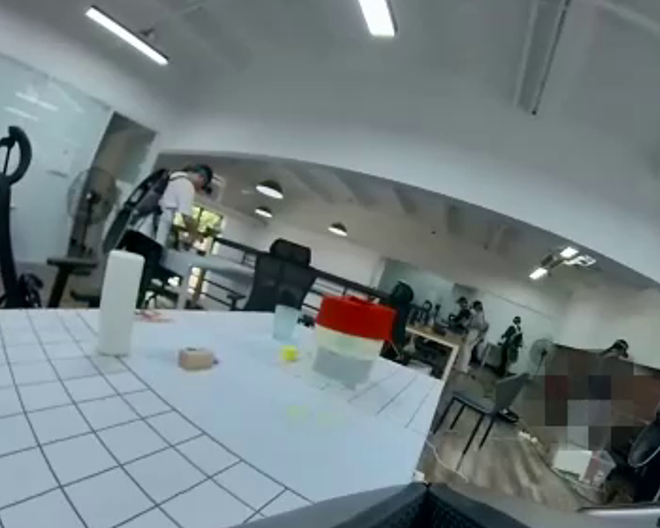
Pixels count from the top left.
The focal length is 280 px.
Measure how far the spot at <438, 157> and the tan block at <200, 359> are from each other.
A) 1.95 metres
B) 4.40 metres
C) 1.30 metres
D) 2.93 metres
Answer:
D) 2.93 metres
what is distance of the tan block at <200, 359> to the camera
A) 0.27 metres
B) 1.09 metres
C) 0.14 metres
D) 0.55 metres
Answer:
D) 0.55 metres
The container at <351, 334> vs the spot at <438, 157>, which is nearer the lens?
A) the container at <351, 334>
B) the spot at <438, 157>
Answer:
A) the container at <351, 334>
